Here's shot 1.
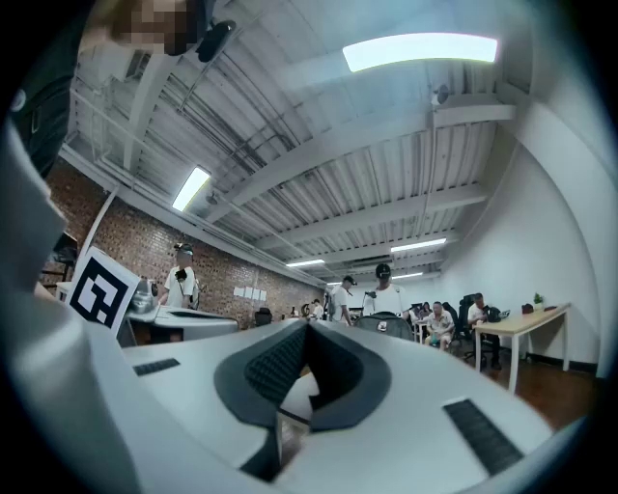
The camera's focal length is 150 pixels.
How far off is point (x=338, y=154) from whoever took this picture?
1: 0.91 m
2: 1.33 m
2
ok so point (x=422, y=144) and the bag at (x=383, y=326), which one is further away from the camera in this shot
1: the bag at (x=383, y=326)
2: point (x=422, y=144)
2
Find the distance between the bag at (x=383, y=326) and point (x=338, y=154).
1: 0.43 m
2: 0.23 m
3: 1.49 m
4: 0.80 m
3
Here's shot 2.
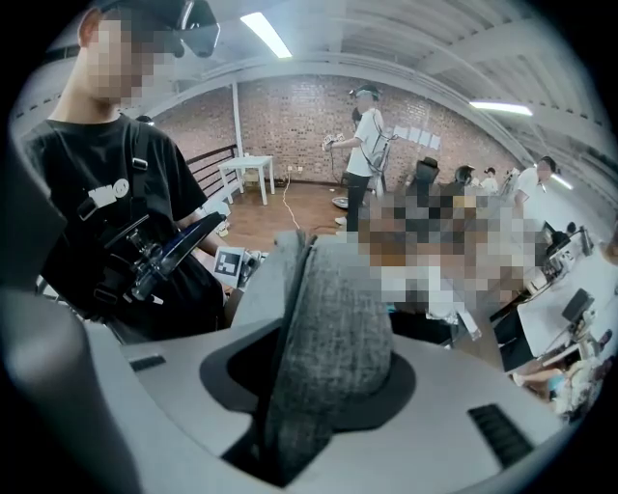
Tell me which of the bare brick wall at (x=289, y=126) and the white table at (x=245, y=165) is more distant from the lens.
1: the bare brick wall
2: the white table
1
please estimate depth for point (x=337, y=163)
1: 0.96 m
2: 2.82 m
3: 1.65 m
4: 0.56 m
2
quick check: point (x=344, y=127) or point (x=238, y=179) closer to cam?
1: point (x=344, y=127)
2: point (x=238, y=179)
1
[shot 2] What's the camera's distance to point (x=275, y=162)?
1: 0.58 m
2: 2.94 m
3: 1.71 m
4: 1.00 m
2
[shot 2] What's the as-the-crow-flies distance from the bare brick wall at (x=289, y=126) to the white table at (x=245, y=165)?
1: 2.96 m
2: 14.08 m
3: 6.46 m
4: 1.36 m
4
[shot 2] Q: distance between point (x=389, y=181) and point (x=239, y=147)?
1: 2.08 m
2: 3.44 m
2
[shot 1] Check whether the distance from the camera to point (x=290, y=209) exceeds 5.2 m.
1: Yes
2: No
2
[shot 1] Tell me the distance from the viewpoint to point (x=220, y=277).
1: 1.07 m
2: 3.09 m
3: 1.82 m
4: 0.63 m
2
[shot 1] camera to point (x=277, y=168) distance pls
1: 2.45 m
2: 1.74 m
2
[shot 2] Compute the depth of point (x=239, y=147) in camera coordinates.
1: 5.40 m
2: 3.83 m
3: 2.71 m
3
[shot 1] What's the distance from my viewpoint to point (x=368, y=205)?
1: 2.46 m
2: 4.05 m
1
